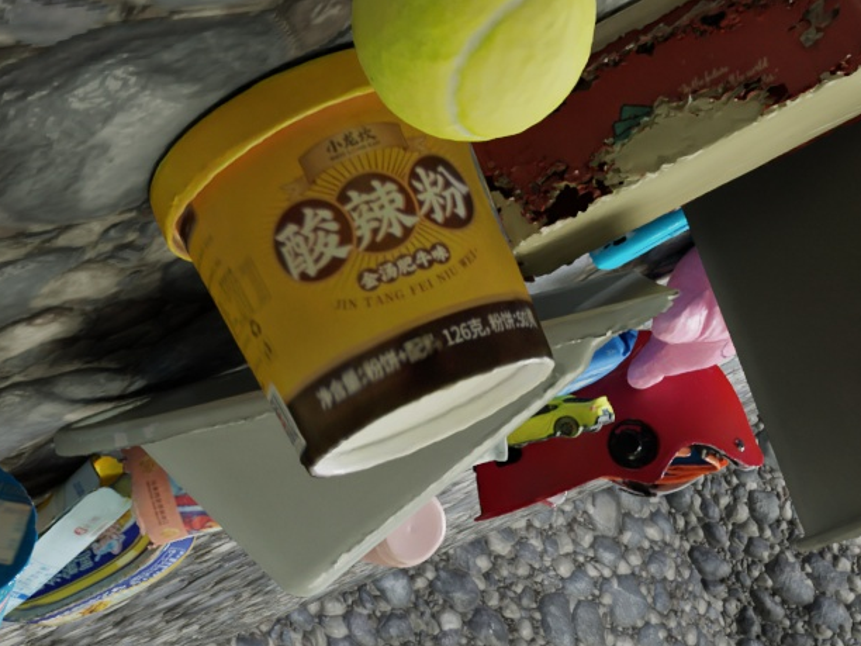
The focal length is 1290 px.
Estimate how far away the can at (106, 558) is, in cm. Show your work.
Opposite edges: (116, 459), (25, 624)
Physical size ≈ 12.3 cm
Size in the image = √((116 - 25)² + (624 - 459)²) = 188 px
Depth = focal length × physical size / size in the image = 1290 × 12.3 / 188 = 84.4 cm
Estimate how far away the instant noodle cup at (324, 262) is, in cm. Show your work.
Opposite edges: (251, 86), (462, 430)
Physical size ≈ 14.1 cm
Size in the image = √((462 - 251)² + (430 - 86)²) = 404 px
Depth = focal length × physical size / size in the image = 1290 × 14.1 / 404 = 45.0 cm
